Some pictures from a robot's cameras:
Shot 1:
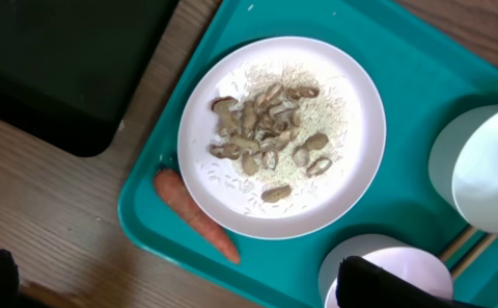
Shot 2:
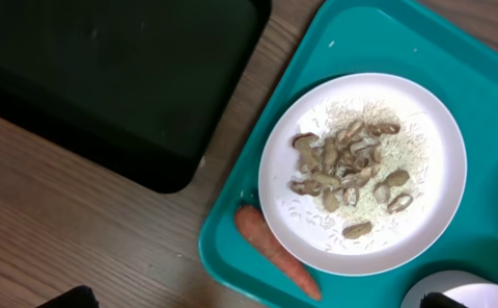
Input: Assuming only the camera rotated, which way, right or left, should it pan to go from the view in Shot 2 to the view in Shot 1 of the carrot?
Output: right
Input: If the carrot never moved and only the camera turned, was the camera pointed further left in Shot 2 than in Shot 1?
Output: yes
